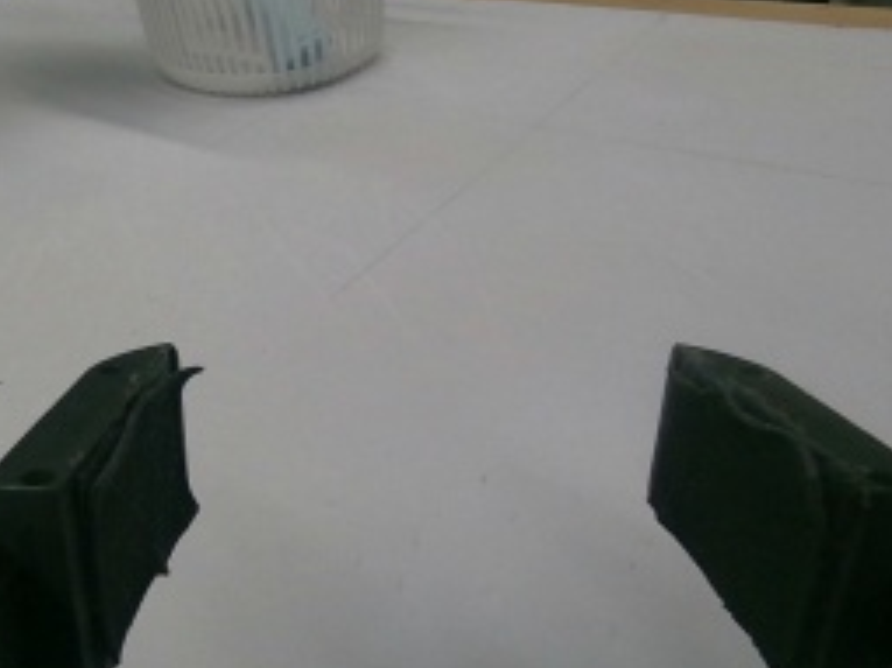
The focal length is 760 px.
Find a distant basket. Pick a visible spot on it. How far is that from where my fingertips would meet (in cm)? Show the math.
Where the fingertips would meet: at (419, 422), depth ≈ 11.2 cm
Distant basket: at (253, 19), depth ≈ 33.4 cm
Ahead = object depth - fingertip depth = 33.4 - 11.2 = 22.2 cm
Right of the fingertips ≈ -5.5 cm
Down from the fingertips ≈ -16.5 cm
Straight-line distance = sqrt(ahead^2 + right^2 + down^2) = sqrt(22.2^2 + (-5.5)^2 + (-16.5)^2) = 28.2 cm
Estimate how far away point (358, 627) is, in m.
0.150
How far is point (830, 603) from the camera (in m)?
0.073
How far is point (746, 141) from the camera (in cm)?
27.8
